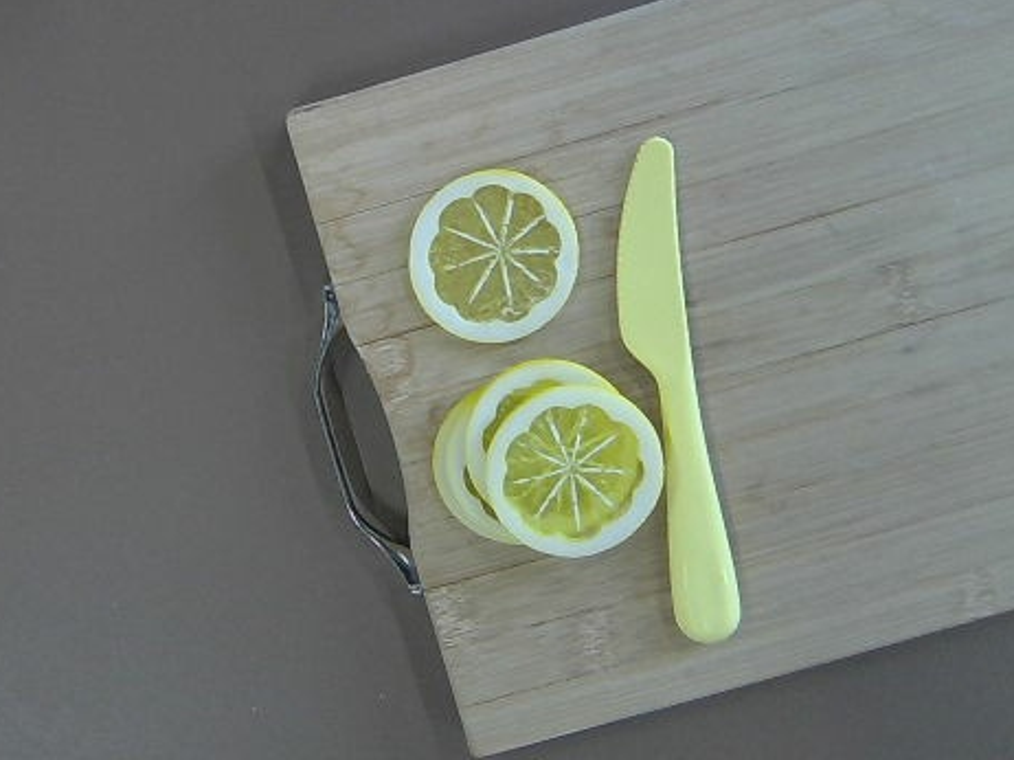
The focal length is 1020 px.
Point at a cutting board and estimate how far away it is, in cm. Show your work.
Position in the image: (854, 99)
Endpoints: (669, 0), (859, 650)
Apparent size = sqrt((859 - 669)^2 + (650 - 0)^2) = 677 px
True size: about 23.3 cm
Distance from the camera = focal length * true size / apparent size = 1020 * 23.3 / 677 = 35.1 cm
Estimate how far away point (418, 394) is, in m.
0.35
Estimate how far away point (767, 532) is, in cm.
35.1
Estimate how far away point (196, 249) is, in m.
0.36
